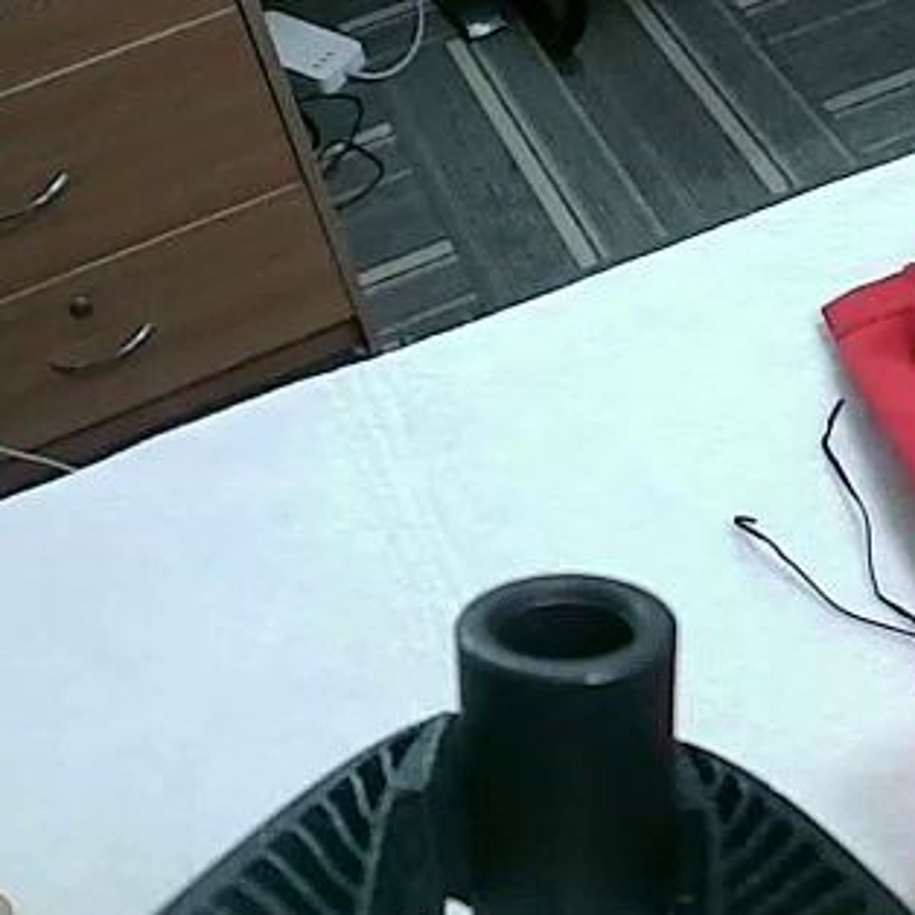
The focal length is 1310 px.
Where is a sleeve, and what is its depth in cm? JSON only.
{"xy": [566, 756], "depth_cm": 12.0}
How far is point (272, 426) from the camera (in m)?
0.43
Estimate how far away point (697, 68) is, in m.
1.46
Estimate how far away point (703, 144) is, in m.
1.40
